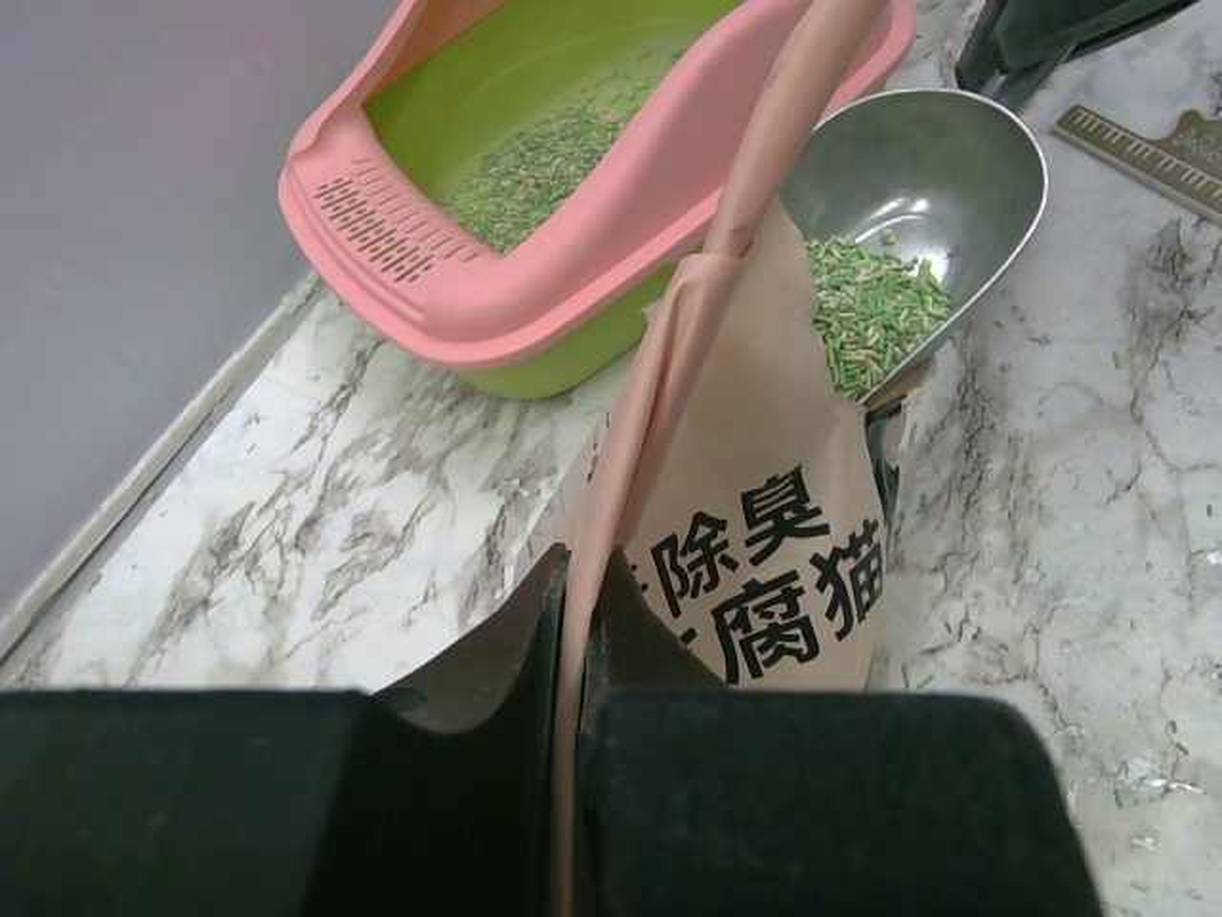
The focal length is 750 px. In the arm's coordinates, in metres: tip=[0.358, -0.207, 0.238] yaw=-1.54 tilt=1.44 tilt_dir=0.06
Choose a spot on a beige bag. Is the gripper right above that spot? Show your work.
Beige bag: pixel (732, 482)
Going straight down, the gripper lands at: (724, 768)
Gap right in the picture: about 0.029 m
Gap up in the picture: about 0.027 m
Picture right, in the arm's axes = (cos(yaw), sin(yaw)) = (cos(-1.54), sin(-1.54)) = (0.031, -1.000)
Picture up, in the arm's axes = (-sin(yaw), cos(yaw)) = (1.000, 0.031)
Move = gap right * picture right + gap up * picture up = 0.029 * (0.031, -1.000) + 0.027 * (1.000, 0.031) = (0.028, -0.028) m
Goal = tip + move = (0.358, -0.207) + (0.028, -0.028) = (0.386, -0.235) m
Distance to move = sqrt(0.028^2 + (-0.028)^2) = 0.040 m
Lined up (within 0.02 m)? 0.040 >= 0.02, so no
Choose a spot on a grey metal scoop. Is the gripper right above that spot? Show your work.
Grey metal scoop: pixel (936, 172)
Going straight down, the gripper lands at: (724, 768)
Gap right in the picture: about 0.105 m
Gap up in the picture: about 0.147 m
Picture right, in the arm's axes = (cos(yaw), sin(yaw)) = (cos(-1.54), sin(-1.54)) = (0.031, -1.000)
Picture up, in the arm's axes = (-sin(yaw), cos(yaw)) = (1.000, 0.031)
Move = gap right * picture right + gap up * picture up = 0.105 * (0.031, -1.000) + 0.147 * (1.000, 0.031) = (0.150, -0.100) m
Goal = tip + move = (0.358, -0.207) + (0.150, -0.100) = (0.508, -0.307) m
Distance to move = sqrt(0.150^2 + (-0.100)^2) = 0.180 m
Lined up (within 0.02 m)? 0.180 >= 0.02, so no
